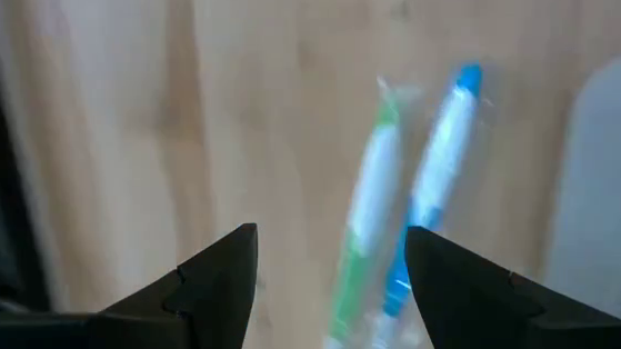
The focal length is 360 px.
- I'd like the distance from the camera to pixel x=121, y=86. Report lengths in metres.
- 0.162 m.
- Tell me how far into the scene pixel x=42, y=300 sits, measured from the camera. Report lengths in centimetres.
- I'd say 18.6 cm.
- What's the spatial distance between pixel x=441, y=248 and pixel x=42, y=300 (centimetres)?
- The distance is about 20.6 cm.
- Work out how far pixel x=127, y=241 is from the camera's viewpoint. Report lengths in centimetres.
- Pixel x=127, y=241 sits about 18.0 cm away.
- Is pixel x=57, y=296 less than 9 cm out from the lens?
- no
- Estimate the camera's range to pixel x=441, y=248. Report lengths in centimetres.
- Maybe 8.9 cm.
